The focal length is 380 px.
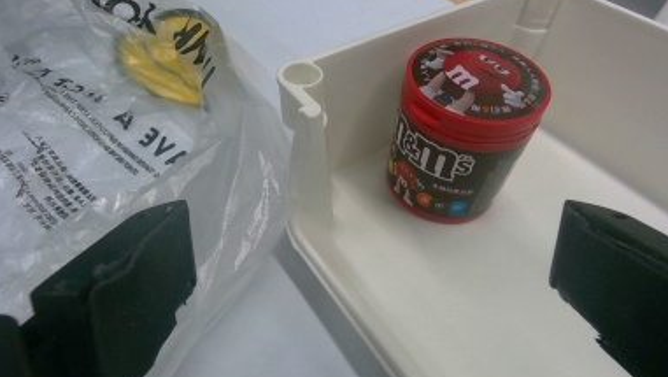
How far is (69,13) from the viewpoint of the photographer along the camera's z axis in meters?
0.295

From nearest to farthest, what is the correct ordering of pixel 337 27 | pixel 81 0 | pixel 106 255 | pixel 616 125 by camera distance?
pixel 106 255, pixel 616 125, pixel 81 0, pixel 337 27

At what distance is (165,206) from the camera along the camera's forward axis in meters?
0.078

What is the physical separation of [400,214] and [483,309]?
0.207 feet

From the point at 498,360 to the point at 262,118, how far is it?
15.0 centimetres

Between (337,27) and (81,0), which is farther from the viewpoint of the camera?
(337,27)

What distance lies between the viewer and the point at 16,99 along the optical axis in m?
0.236

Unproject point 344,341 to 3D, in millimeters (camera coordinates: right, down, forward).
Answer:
(5, 67, 166)

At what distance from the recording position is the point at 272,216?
0.153 meters

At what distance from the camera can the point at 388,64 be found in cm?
19.3

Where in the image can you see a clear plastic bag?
(100, 130)

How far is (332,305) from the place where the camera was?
17.5 cm

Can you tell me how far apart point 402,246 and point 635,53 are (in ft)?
0.545

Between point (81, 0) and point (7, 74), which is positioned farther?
point (81, 0)

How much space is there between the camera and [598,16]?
0.213 meters

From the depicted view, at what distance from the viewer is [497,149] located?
0.162 metres

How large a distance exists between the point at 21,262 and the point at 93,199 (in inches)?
1.73

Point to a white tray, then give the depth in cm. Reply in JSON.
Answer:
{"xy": [309, 141], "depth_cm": 14.9}

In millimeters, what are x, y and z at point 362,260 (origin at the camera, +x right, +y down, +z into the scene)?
(14, 36, 192)
